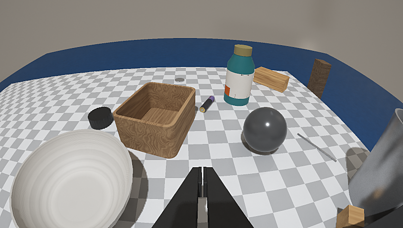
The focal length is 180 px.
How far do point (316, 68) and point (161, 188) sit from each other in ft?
5.470

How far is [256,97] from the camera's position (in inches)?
13.69

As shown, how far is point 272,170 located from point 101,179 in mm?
196

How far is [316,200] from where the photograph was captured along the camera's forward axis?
0.512 feet

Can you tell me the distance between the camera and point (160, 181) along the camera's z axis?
180 mm

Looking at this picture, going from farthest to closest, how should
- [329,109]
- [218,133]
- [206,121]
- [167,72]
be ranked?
[167,72] → [329,109] → [206,121] → [218,133]

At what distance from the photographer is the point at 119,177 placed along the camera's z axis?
0.530 ft

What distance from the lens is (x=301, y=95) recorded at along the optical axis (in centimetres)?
36.7

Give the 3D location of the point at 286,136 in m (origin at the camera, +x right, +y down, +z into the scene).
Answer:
(0.129, 0.034, 0.249)

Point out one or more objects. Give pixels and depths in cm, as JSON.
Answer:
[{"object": "bowl", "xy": [72, 182], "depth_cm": 15.7}, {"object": "cube", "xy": [351, 217], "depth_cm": 11.0}, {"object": "battery", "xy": [206, 104], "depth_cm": 29.6}, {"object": "tray", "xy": [158, 111], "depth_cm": 28.6}, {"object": "ball", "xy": [264, 129], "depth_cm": 18.9}, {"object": "bottle", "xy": [239, 76], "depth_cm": 28.4}]

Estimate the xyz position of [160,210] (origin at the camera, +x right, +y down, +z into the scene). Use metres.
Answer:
(-0.039, 0.092, 0.151)

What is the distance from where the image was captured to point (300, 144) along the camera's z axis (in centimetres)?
23.4

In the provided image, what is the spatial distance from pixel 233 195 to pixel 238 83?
183mm

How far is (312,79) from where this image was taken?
141.6 cm

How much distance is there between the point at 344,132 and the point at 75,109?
511 mm

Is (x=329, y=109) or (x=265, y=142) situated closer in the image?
(x=265, y=142)

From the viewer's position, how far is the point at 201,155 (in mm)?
214
